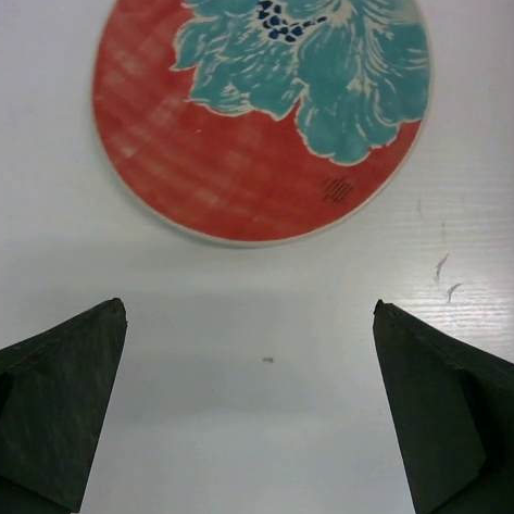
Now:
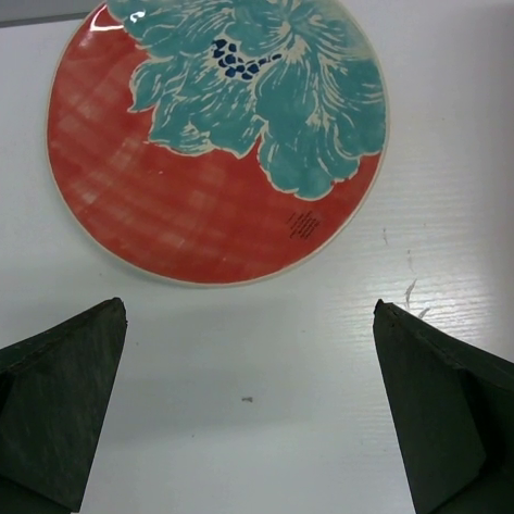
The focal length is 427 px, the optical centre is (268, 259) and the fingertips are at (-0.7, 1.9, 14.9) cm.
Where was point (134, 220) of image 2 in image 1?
[170, 175]
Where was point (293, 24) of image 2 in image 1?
out of view
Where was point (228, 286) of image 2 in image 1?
[257, 246]
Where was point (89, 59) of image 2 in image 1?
[136, 15]
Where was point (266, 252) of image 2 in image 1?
[298, 214]
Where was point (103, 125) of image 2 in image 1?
[146, 82]
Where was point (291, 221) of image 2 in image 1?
[324, 185]
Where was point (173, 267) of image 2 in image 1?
[205, 223]
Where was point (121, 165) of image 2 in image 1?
[160, 122]
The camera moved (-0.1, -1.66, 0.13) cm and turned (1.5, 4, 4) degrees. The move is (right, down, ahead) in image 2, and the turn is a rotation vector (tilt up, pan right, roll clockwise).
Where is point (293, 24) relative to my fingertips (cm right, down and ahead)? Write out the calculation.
In image 1: out of view, so can't triangulate
Depth ≈ 27.8 cm
Right of the camera = (x - centre x) * depth / focal length = (293 - 268) * 27.8 / 427 = 1.6 cm
Down from the camera = (y - centre y) * depth / focal length = (24 - 259) * 27.8 / 427 = -15.3 cm
Offset = (right, down, depth) - fingertips = (1.6, -15.3, 27.8) - (-0.7, 1.9, 14.9) = (2.3, -17.2, 12.9) cm
If I closed now, would that point be between the fingertips? no
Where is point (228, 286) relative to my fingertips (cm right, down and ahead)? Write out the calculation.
In image 1: (257, 246)
Lens distortion: small
With the camera's turn undone = (257, 246) rotated by (-1.5, -4, -4) degrees = (227, 259)
Parallax in y = 259 - 286 = -27 px
Pixels from centre = 259 - 259 = 0 px
Depth = (focal length * move down - pixels from centre * move ahead) / parallax = (427 * (-1.66) - 0 * 0.13) / (-27) = (-708.82 - 0) / (-27) = -708.82 / (-27) = 26.3 cm
Right of the camera = (x - centre x) * depth / focal length = (228 - 268) * 26.3 / 427 = -2.5 cm
Down from the camera = (y - centre y) * depth / focal length = (286 - 259) * 26.3 / 427 = 1.7 cm
Offset = (right, down, depth) - fingertips = (-2.5, 1.7, 26.3) - (-0.7, 1.9, 14.9) = (-1.8, -0.2, 11.4) cm
If I closed now, would that point be between the fingertips? no
